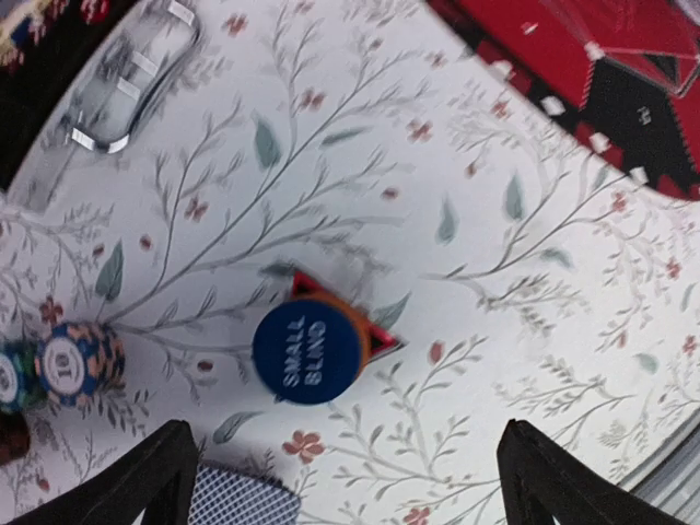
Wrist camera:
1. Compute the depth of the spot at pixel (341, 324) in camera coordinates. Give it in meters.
Its depth is about 0.163 m.
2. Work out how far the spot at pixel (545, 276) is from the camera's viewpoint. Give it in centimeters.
Somewhere near 19.2 cm.
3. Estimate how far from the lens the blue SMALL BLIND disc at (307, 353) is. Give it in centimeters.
Somewhere near 16.0 cm.
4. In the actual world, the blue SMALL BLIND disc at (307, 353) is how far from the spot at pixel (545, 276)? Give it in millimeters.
Around 138 mm, point to point.
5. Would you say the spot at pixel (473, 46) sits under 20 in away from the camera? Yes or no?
Yes
